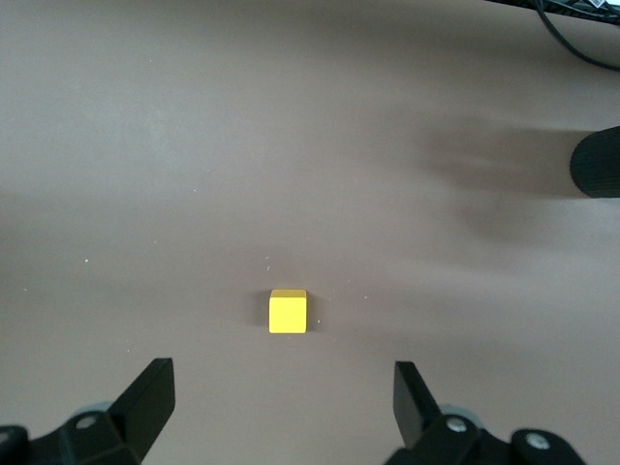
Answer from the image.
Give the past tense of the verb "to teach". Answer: Taught
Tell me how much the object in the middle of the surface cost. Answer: I can't tell its price from a photo.
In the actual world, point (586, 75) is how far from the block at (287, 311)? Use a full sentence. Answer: Measured in 3D, the distance from point (586, 75) to the block at (287, 311) is 532 mm.
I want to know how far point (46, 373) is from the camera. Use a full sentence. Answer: The distance between the lens and point (46, 373) is 565 mm.
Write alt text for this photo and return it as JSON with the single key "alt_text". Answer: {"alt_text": "A small yellow block on a plain grey-beige surface, with two black gripper fingers at the bottom edge."}
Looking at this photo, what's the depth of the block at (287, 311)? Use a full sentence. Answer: The z-distance from the camera to the block at (287, 311) is 502 mm.
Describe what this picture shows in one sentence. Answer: A yellow block sits on a plain greyish surface in front of two black gripper fingers, with a dark rounded object at the right edge and a black cable in the top right corner.
